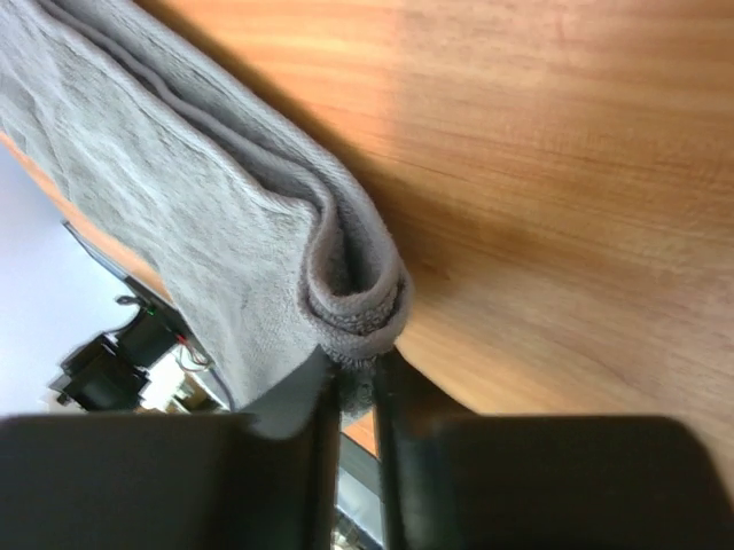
<question>Between the grey towel seen at 231,242 and the surface at 120,407, which is nearer the lens?</question>
<answer>The grey towel seen at 231,242 is the nearer one.</answer>
<question>closest to cam between the surface at 731,143 and the surface at 366,211?</question>
<answer>The surface at 731,143 sits closer.</answer>
<question>Relative to the camera, is the surface at 325,505 farther off than the surface at 396,102?</question>
<answer>No</answer>
<question>please estimate depth for the surface at 254,345
Report lengths in centimetres.</question>
<answer>I'd estimate 20.4 centimetres.</answer>
<question>Based on this photo, what's the distance between the surface at 325,505 and the grey towel seen at 231,242 in centimetres?</question>
<answer>Just about 12.8 centimetres.</answer>
